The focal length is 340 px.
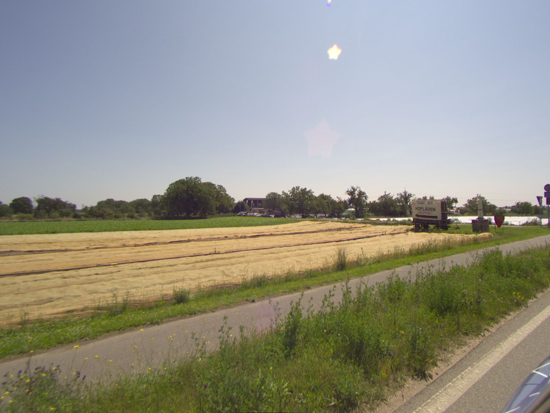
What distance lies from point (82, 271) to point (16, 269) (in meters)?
3.38

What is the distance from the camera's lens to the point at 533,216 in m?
39.4

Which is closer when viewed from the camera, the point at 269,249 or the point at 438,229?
the point at 269,249

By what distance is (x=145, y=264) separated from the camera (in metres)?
15.5

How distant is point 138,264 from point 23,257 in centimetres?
885

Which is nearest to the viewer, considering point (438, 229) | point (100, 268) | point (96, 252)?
point (100, 268)

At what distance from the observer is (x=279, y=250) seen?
2058cm

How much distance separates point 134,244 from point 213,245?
7758 mm

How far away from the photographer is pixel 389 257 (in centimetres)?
1382

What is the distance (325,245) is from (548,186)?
20106 millimetres

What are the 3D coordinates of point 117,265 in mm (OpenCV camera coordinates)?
(-7418, 2655, 16013)

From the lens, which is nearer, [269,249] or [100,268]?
[100,268]

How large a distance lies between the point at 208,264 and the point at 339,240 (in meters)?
14.6

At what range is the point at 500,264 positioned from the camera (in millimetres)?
7461

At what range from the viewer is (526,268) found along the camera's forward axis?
6962 mm

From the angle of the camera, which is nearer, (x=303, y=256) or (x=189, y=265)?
(x=189, y=265)

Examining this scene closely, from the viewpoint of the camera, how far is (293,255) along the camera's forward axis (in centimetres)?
1858

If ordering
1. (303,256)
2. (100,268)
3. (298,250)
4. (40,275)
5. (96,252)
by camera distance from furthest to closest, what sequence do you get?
(96,252)
(298,250)
(303,256)
(100,268)
(40,275)

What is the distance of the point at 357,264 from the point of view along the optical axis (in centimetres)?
1252

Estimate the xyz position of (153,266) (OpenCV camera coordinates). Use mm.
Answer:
(-5454, 2582, 15231)

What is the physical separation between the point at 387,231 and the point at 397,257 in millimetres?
21990

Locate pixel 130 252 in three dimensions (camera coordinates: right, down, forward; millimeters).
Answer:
(-9011, 2778, 21185)

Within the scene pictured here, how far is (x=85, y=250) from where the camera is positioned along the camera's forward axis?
22231mm
